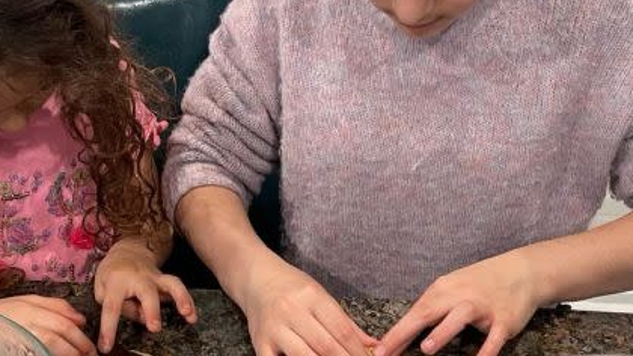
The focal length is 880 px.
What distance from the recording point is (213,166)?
1053 millimetres

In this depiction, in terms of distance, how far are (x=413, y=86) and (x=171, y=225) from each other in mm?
343

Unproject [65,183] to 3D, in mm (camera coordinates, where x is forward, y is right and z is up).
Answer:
(1086, -307, -6)

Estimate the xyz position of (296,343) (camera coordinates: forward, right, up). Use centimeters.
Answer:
(77, -2, -14)

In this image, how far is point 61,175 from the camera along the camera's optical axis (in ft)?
3.55

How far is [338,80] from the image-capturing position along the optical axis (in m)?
1.01

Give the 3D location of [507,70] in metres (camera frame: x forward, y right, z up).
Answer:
(0.97, 0.21, 0.12)

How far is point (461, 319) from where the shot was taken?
785 millimetres

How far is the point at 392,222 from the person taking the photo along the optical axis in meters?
1.06

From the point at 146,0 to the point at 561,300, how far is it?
631 mm

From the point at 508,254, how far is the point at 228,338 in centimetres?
29

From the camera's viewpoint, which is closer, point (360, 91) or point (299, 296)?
point (299, 296)

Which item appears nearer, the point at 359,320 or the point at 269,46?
the point at 359,320

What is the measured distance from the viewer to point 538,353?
2.58ft

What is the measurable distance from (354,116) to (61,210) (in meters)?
0.38

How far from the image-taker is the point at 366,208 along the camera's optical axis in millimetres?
1056

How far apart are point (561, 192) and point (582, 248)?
0.45 feet

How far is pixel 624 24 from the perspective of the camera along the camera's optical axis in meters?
0.93

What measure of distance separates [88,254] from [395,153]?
410 mm

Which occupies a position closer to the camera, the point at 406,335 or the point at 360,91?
the point at 406,335

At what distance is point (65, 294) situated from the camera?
889mm
